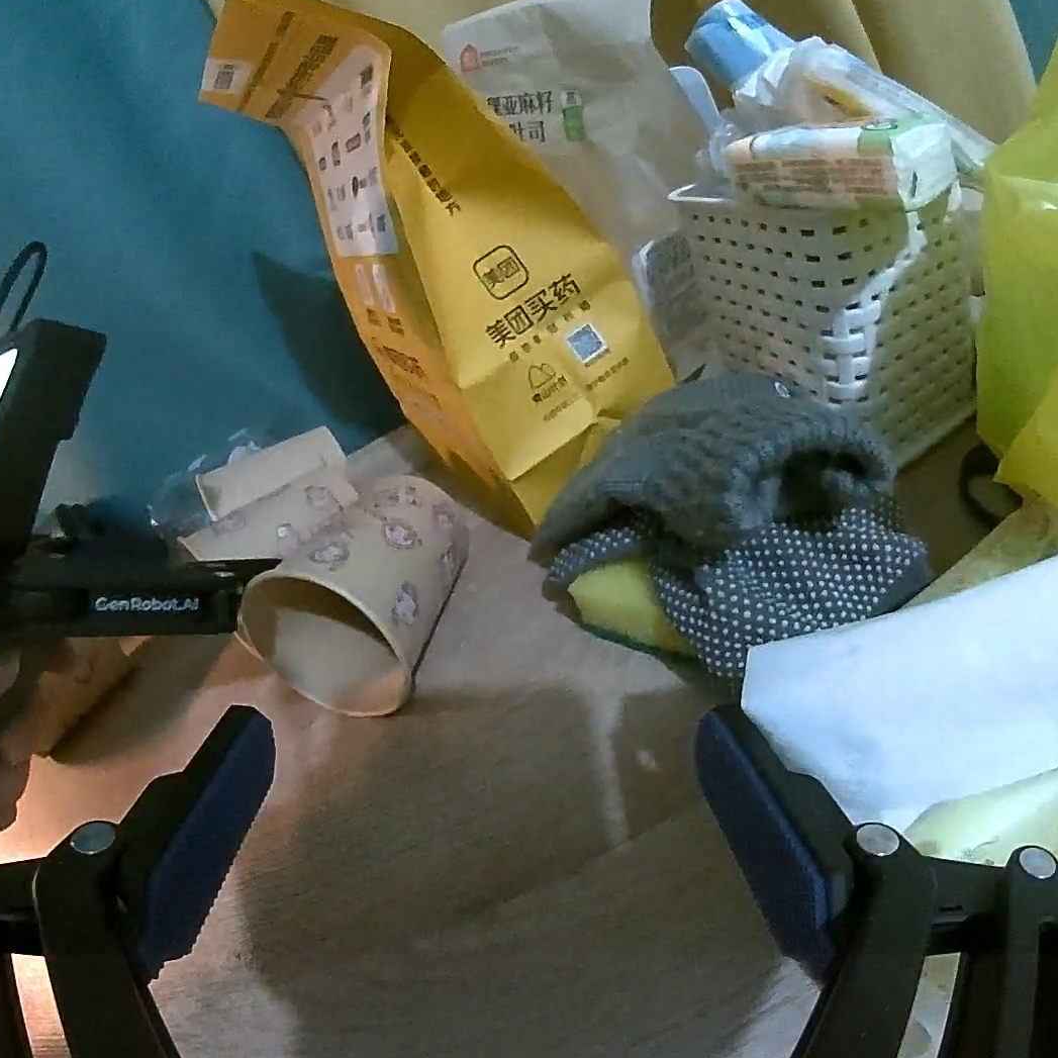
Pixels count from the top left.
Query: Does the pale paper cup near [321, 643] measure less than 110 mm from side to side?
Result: yep
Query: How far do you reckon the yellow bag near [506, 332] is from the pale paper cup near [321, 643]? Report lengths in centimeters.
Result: Straight line: 14.8 cm.
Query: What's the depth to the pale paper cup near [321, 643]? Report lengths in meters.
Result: Approximately 0.257 m.
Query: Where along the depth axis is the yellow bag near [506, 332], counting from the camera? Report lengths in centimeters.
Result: It's roughly 22.8 cm from the lens.
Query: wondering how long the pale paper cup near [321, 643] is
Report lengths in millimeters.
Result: Maybe 100 mm.
